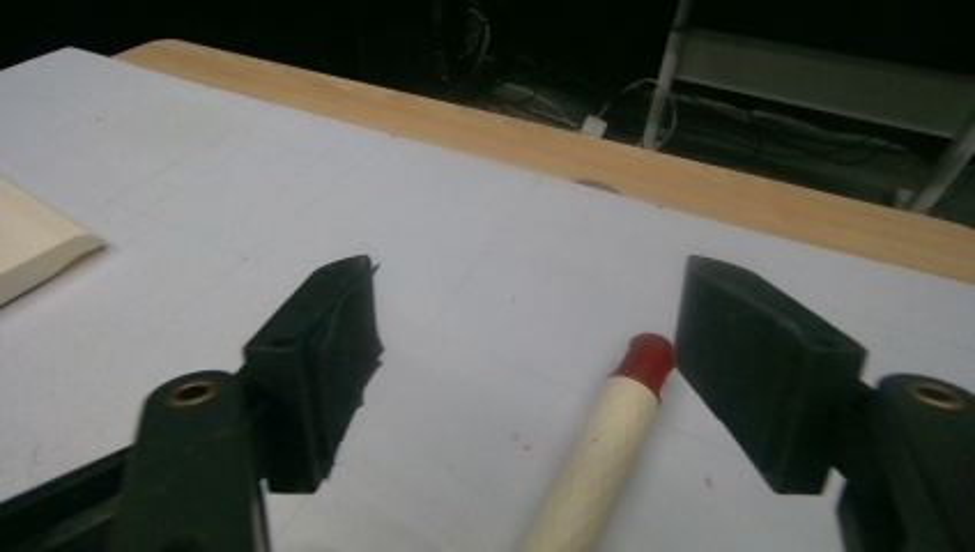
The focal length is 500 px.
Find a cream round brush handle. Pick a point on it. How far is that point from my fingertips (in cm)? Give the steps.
Where the fingertips would meet: pixel (526, 304), depth ≈ 11.2 cm
Cream round brush handle: pixel (573, 514), depth ≈ 16.8 cm
Ahead = object depth - fingertip depth = 16.8 - 11.2 = 5.6 cm
Right of the fingertips ≈ 2.0 cm
Down from the fingertips ≈ 7.4 cm
Distance = sqrt(ahead^2 + right^2 + down^2) = sqrt(5.6^2 + 2.0^2 + 7.4^2) = 9.5 cm
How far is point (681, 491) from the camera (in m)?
0.19
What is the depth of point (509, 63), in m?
1.90
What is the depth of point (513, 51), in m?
1.88
